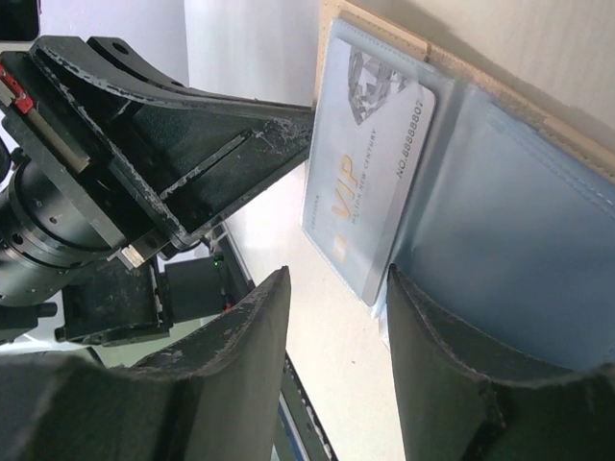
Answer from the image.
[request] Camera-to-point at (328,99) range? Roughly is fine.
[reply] 157 mm
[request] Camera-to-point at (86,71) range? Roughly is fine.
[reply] 167 mm
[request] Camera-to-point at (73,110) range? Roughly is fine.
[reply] 174 mm
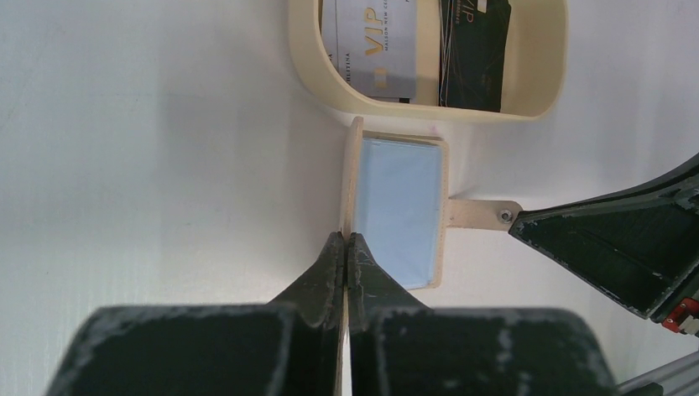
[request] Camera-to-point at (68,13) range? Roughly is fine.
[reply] 148 mm
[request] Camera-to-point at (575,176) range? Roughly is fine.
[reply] 341 mm
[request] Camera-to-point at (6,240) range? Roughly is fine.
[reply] 145 mm
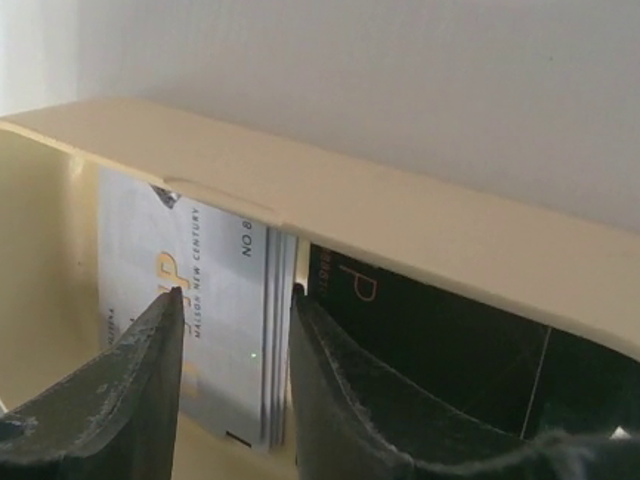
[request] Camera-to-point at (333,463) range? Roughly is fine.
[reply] 81 mm
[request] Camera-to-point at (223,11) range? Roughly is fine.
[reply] 143 mm
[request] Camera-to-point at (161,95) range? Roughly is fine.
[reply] 162 mm
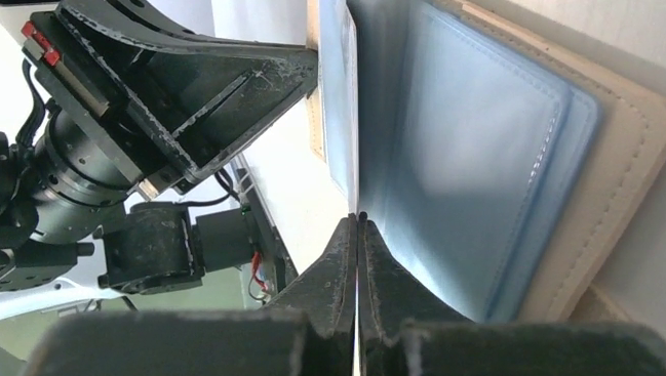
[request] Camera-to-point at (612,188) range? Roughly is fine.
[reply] 79 mm
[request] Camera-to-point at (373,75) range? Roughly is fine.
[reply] 157 mm
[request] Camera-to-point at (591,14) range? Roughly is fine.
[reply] 77 mm
